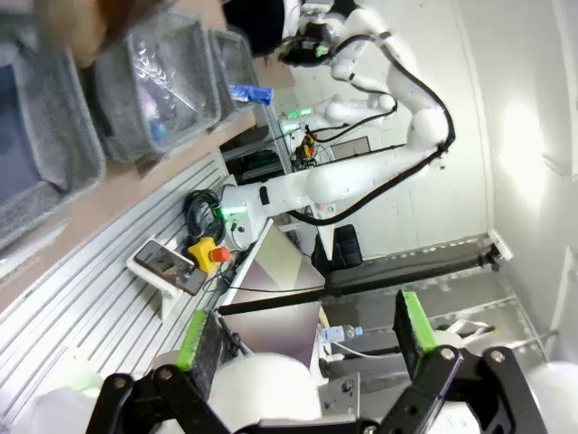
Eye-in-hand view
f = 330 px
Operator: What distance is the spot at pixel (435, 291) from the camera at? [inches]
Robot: 133.4 inches
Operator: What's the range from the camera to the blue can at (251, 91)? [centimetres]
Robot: 84.4 centimetres
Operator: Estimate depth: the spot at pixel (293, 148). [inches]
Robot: 82.2 inches
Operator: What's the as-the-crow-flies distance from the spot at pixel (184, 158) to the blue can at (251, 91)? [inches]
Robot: 12.9 inches
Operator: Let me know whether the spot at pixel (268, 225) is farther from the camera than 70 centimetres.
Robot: yes
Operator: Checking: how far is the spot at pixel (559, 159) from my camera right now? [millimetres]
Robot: 1716 millimetres
